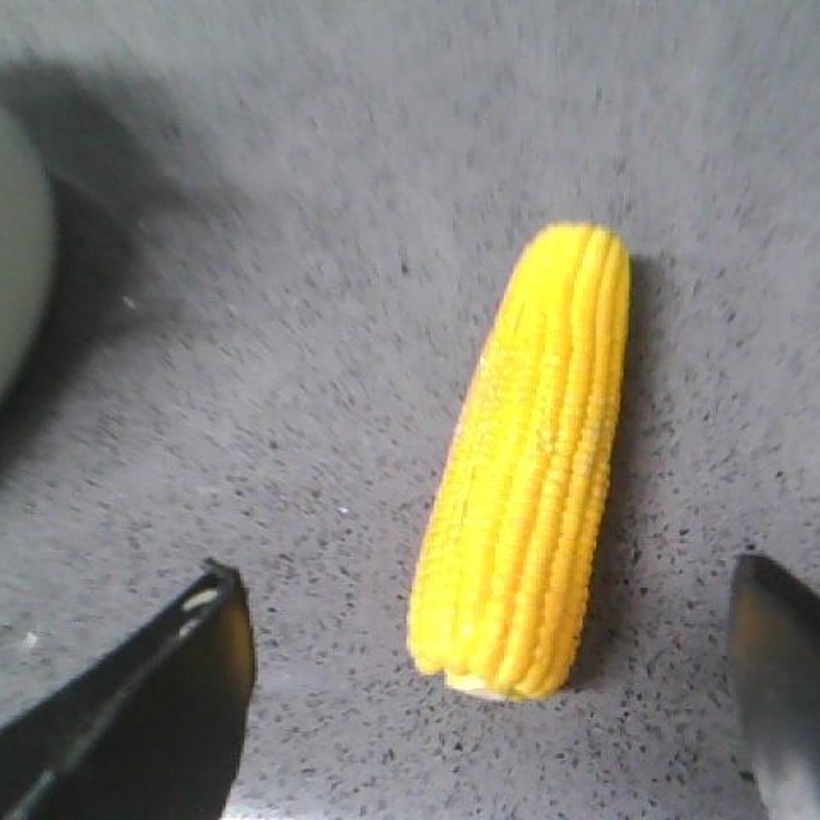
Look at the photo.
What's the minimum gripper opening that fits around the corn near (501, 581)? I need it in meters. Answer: 0.048m
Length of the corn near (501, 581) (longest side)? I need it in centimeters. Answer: 15.4cm
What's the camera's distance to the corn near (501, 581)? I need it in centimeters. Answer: 23.1cm
